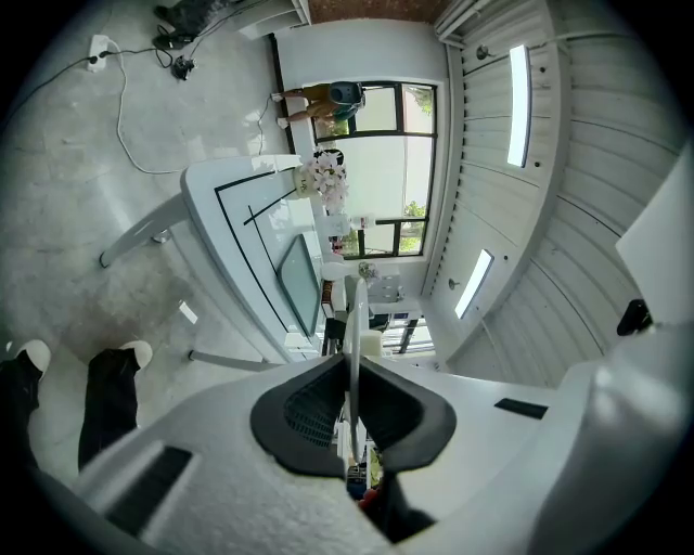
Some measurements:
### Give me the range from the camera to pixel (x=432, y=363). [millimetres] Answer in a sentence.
Looking through the camera, pixel (x=432, y=363) is about 5699 mm away.

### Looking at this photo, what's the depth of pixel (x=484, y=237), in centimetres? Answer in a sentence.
In this image, the depth of pixel (x=484, y=237) is roughly 199.0 cm.

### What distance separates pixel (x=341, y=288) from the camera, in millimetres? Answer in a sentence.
In camera coordinates, pixel (x=341, y=288) has a depth of 885 mm.

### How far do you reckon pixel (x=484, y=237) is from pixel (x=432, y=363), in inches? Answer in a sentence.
The straight-line distance between pixel (x=484, y=237) and pixel (x=432, y=363) is 226.1 in.

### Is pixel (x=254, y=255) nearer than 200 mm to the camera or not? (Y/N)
N.

